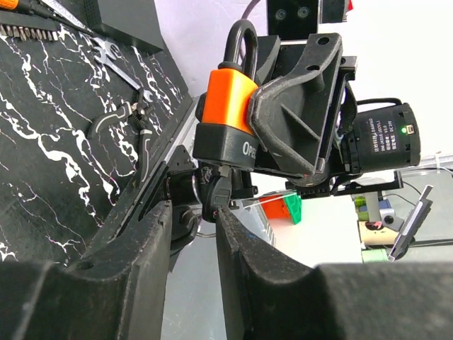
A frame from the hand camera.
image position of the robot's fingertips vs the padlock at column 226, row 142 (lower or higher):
Lower.
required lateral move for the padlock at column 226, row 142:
Right.
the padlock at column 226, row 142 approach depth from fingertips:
0.013 m.
